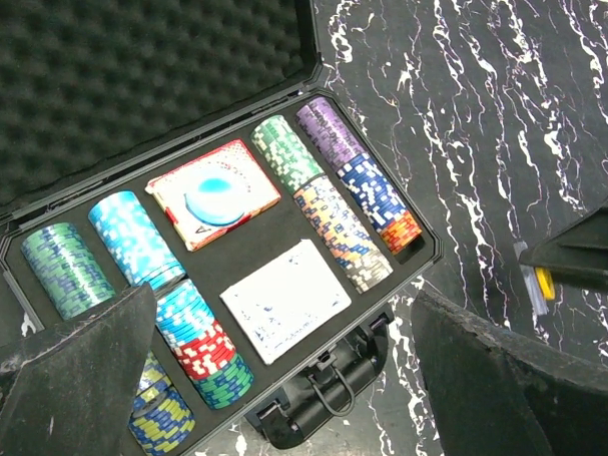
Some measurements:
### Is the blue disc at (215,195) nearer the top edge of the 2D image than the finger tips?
Yes.

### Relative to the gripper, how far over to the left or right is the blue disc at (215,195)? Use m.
0.055 m left.

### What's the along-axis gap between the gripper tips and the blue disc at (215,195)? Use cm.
17.5 cm.

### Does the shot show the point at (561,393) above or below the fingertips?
Below.

